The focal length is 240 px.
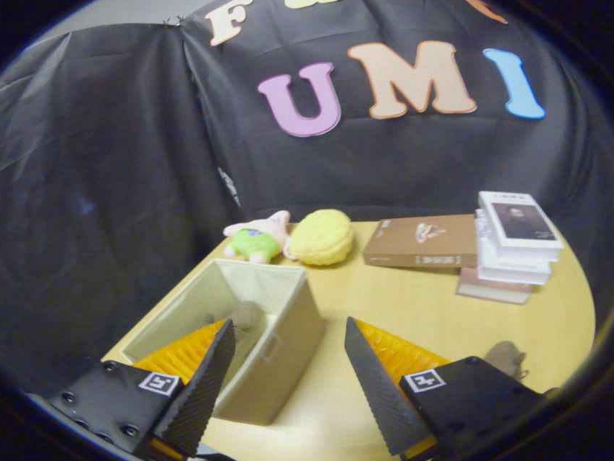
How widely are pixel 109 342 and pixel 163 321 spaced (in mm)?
556

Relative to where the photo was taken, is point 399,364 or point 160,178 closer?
point 399,364

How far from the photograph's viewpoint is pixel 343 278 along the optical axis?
0.526m

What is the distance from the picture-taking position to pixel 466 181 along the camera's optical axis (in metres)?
0.647

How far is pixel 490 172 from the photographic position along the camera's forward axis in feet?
1.914

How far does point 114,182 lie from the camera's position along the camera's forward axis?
1.862 ft

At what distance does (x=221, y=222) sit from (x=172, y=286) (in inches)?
15.40

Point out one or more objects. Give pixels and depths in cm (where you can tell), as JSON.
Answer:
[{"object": "brown shoe", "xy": [506, 359]}, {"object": "yellow plush", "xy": [322, 236], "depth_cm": 54.9}, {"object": "brown book", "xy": [422, 241], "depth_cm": 48.8}, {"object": "open beige fabric storage box", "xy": [268, 354], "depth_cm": 24.5}, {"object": "light wooden table", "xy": [404, 303], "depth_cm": 42.2}]

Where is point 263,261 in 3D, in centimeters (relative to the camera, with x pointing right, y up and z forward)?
(-11.8, -9.5, 62.4)

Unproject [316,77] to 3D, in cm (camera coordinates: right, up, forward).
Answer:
(4.1, 60.6, 65.3)

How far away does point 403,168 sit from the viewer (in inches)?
28.81

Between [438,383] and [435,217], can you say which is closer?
[438,383]

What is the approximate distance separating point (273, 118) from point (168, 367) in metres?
0.937

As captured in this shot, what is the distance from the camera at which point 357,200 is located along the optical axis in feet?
2.876

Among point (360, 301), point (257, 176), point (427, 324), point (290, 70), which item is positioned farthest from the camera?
point (257, 176)

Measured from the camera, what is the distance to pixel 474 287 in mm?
366

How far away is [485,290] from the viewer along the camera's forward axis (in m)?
0.353

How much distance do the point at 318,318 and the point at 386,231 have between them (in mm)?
315
